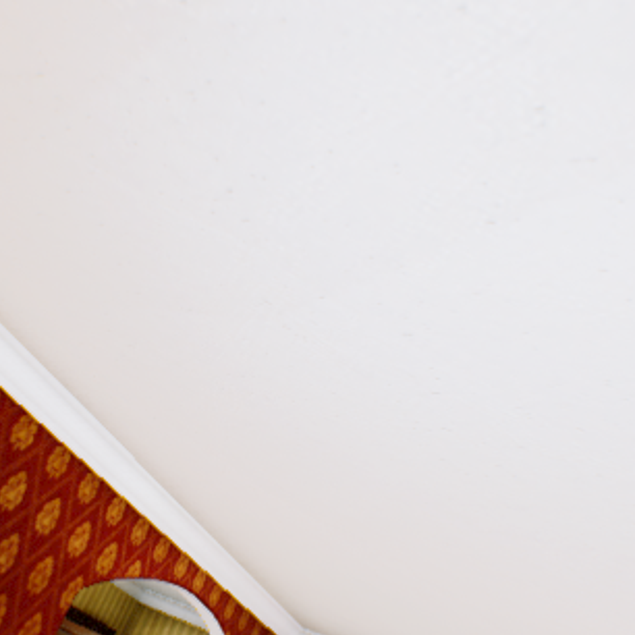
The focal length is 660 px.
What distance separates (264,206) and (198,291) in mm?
576

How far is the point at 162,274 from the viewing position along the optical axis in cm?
235

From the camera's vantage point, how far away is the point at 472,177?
63.3 inches

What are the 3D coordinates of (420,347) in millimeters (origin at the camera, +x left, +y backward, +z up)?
(-304, -2180, -105)

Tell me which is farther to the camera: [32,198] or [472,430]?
[472,430]

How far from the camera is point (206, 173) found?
1.86m

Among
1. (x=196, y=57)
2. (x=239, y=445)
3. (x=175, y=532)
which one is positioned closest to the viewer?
(x=196, y=57)

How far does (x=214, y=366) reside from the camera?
2.78m

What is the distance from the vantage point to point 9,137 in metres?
2.01

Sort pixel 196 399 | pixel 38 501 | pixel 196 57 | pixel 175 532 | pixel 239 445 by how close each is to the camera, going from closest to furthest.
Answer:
pixel 196 57, pixel 196 399, pixel 239 445, pixel 38 501, pixel 175 532

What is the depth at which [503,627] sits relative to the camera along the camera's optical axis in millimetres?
4268

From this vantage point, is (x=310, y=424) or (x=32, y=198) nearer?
(x=32, y=198)

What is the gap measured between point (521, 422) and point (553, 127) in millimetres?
1147

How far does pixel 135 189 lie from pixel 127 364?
1.27 metres

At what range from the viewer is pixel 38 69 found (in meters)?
1.75

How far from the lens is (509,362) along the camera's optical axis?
209cm

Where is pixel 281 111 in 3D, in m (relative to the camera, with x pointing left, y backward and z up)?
(0.10, -1.62, 0.47)

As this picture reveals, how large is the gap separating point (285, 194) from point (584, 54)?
2.46 ft

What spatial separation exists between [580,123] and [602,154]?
0.28ft

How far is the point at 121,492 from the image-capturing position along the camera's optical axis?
4.32 meters

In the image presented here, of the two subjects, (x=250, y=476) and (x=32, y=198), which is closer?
(x=32, y=198)

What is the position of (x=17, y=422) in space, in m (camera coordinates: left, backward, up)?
(1.71, -3.51, -0.59)

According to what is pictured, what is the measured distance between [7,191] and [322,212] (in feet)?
3.90
